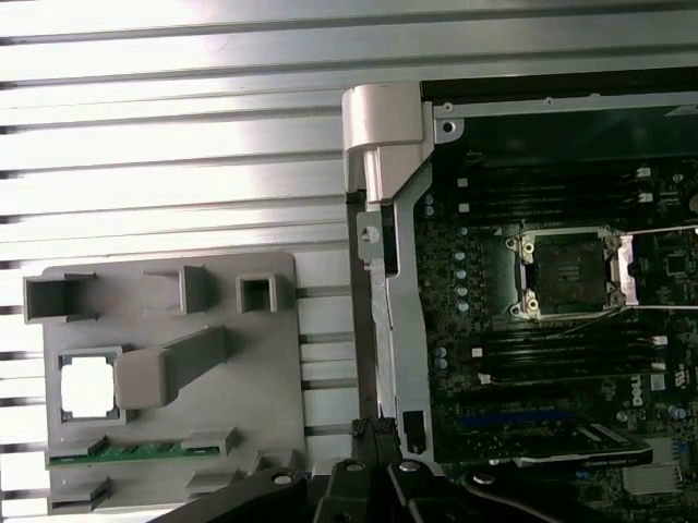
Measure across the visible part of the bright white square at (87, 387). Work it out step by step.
Physical span ≈ 5.0 cm
Edges: (87, 356), (87, 417)
Apparent span = 417 − 356 = 61 px
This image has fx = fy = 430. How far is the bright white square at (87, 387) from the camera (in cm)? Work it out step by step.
Depth = focal length × physical span / apparent span = 430 × 5.0 / 61 = 35.2 cm
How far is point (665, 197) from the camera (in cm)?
35.9
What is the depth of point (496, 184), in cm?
35.6
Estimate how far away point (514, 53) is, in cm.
38.3
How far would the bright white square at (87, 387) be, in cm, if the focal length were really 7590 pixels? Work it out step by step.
Depth = focal length × physical span / apparent span = 7590 × 5.0 / 61 = 622.1 cm
